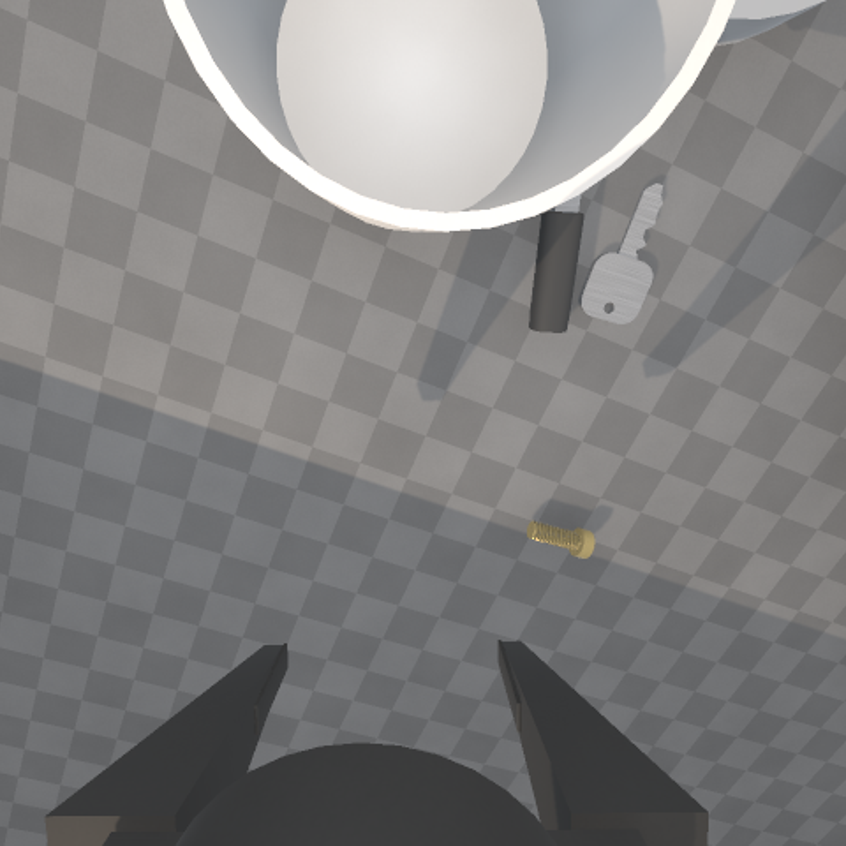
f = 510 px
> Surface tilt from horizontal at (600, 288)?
0 degrees
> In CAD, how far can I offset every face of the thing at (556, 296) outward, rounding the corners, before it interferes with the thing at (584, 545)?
3.2 inches
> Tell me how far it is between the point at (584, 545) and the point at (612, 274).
4.3 inches
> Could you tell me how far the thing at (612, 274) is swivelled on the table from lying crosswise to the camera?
73 degrees
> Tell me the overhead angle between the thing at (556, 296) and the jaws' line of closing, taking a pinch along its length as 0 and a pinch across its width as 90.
86 degrees
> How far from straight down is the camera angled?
21 degrees
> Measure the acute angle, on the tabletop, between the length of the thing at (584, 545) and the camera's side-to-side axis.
19 degrees
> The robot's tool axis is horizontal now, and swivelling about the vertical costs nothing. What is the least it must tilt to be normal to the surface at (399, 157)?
90 degrees
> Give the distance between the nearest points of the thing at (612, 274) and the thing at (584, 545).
3.4 inches
